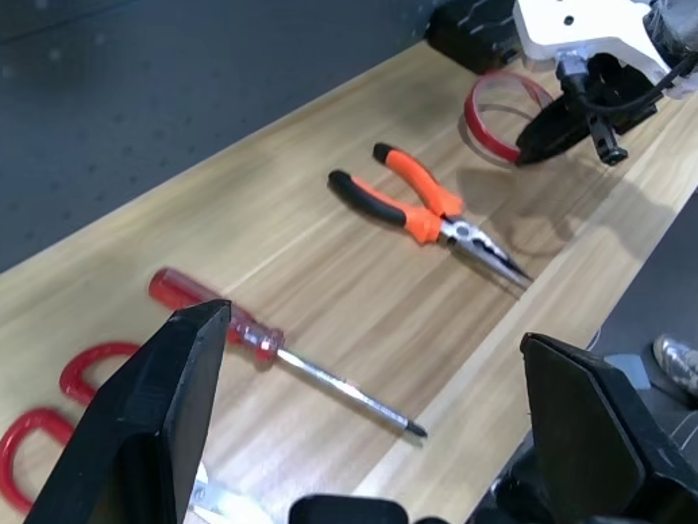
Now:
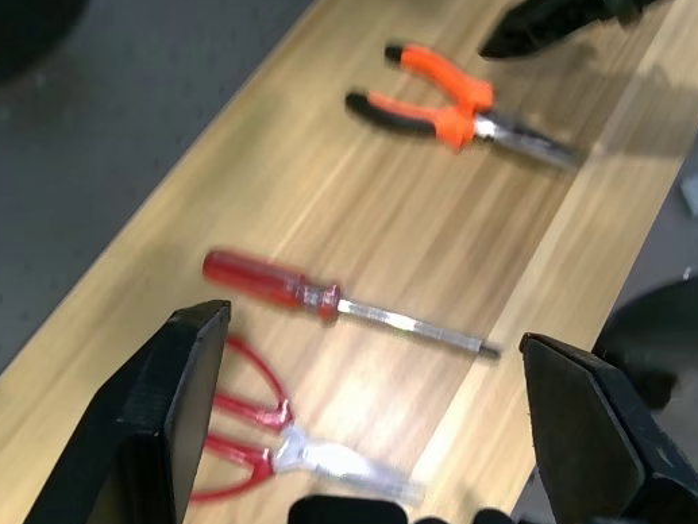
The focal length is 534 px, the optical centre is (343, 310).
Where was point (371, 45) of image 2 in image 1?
[362, 142]
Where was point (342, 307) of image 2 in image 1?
[281, 354]
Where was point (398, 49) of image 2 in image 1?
[388, 147]
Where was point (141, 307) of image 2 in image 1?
[71, 307]
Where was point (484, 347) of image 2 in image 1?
[410, 427]
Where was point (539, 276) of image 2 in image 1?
[475, 371]
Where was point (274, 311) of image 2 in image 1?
hidden
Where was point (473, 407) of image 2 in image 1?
[388, 482]
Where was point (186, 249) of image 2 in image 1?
[139, 263]
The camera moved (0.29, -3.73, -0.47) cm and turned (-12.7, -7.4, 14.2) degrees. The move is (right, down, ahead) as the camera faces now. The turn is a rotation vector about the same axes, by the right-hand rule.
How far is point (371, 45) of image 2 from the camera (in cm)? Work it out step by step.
Match in image 1: (362, 142)
Lens distortion: small
With the camera's turn undone = (362, 142) rotated by (12.7, 7.4, -14.2) degrees = (374, -10)
Disparity in y = -10 - 45 = -55 px
Pixels from centre = -10 - 310 = -320 px
Depth = (focal length * move down - pixels from centre * move ahead) / disparity = (534 * (-3.73) - (-320) * (-0.47)) / (-55) = (-1991.82 - 150.4) / (-55) = -2142.22 / (-55) = 38.9 cm
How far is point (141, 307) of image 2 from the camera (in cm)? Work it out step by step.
Match in image 1: (71, 307)
Lens distortion: small
With the camera's turn undone = (71, 307) rotated by (12.7, 7.4, -14.2) degrees = (143, 248)
Disparity in y = 248 - 307 = -59 px
Pixels from centre = 248 - 310 = -62 px
Depth = (focal length * move down - pixels from centre * move ahead) / disparity = (534 * (-3.73) - (-62) * (-0.47)) / (-59) = (-1991.82 - 29.14) / (-59) = -2020.96 / (-59) = 34.3 cm
